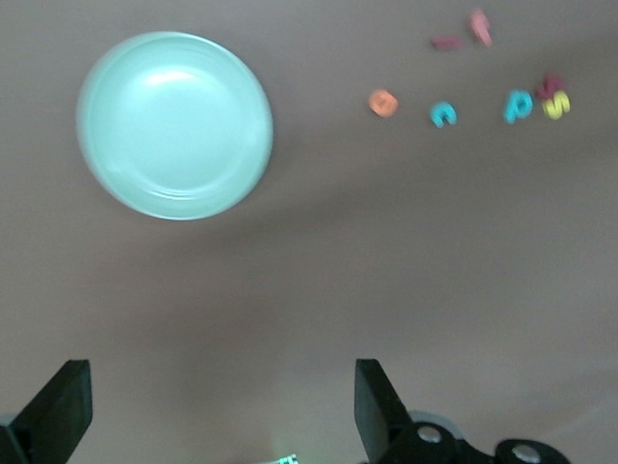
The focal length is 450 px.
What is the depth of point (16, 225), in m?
0.520
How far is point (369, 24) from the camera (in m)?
0.470
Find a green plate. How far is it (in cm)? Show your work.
Pixel: (174, 126)
Edge pixels: (174, 32), (174, 219)
Span in the image = 219 - 32 = 187 px
Real span ≈ 19.7 cm
Depth = focal length × real span / span in the image = 450 × 19.7 / 187 = 47.4 cm
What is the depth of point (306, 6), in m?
0.462
